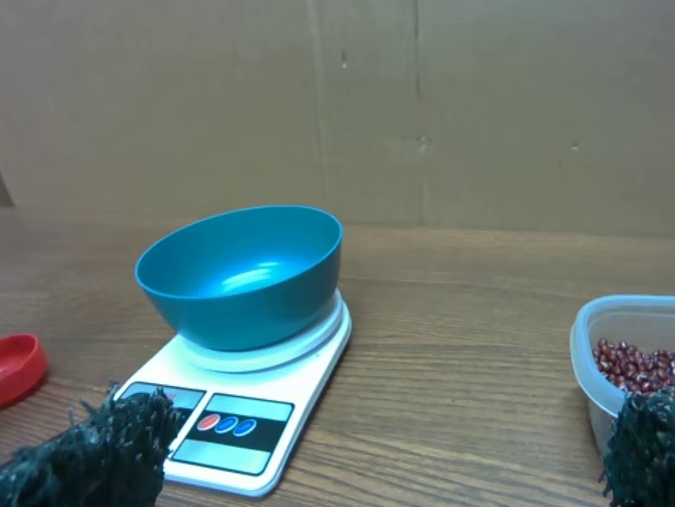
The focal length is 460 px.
Pointing the fingers straight at the red button at pixel x=211, y=420 calls for a shift of 5.2 inches left and 6.6 inches down.
Along where the gripper points, the separation between its tips and the white scale at pixel x=249, y=393 is 7.5 inches.
The forward offset of the red button at pixel x=211, y=420 from the gripper's fingertips along the gripper's axis is 6.6 inches.
